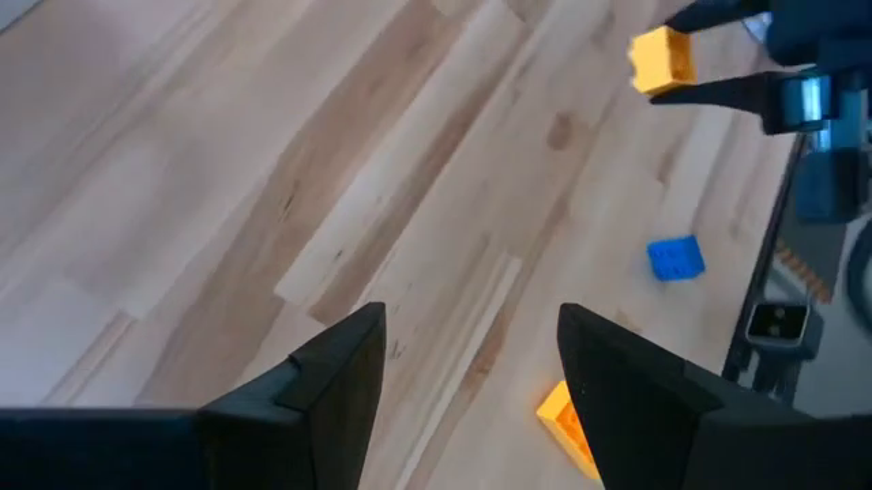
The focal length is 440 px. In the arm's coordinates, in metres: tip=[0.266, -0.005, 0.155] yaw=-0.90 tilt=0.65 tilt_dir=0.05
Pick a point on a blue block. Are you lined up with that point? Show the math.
Blue block: at (673, 253)
Going straight down, the gripper lands at: (343, 324)
Error right in the picture ≈ 0.256 m
Error up in the picture ≈ 0.054 m
Picture right, in the arm's axes = (cos(yaw), sin(yaw)) = (cos(-0.90), sin(-0.90)) = (0.622, -0.783)
Picture up, in the arm's axes = (-sin(yaw), cos(yaw)) = (0.783, 0.622)
Move = error right × picture right + error up × picture up = 0.256 × (0.622, -0.783) + 0.054 × (0.783, 0.622) = (0.202, -0.167) m
Goal = tip + move = (0.266, -0.005) + (0.202, -0.167) = (0.468, -0.172) m
Distance to move = √(0.202² + (-0.167)²) = 0.262 m
Lined up (within 0.02 m)? 0.262 ≥ 0.02, so no
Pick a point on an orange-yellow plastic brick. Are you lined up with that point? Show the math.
Orange-yellow plastic brick: at (661, 53)
Going straight down, the gripper lands at: (343, 324)
Error right in the picture ≈ 0.132 m
Error up in the picture ≈ 0.136 m
Picture right, in the arm's axes = (cos(yaw), sin(yaw)) = (cos(-0.90), sin(-0.90)) = (0.622, -0.783)
Picture up, in the arm's axes = (-sin(yaw), cos(yaw)) = (0.783, 0.622)
Move = error right × picture right + error up × picture up = 0.132 × (0.622, -0.783) + 0.136 × (0.783, 0.622) = (0.189, -0.019) m
Goal = tip + move = (0.266, -0.005) + (0.189, -0.019) = (0.455, -0.024) m
Distance to move = √(0.189² + (-0.019)²) = 0.190 m
Lined up (within 0.02 m)? 0.190 ≥ 0.02, so no
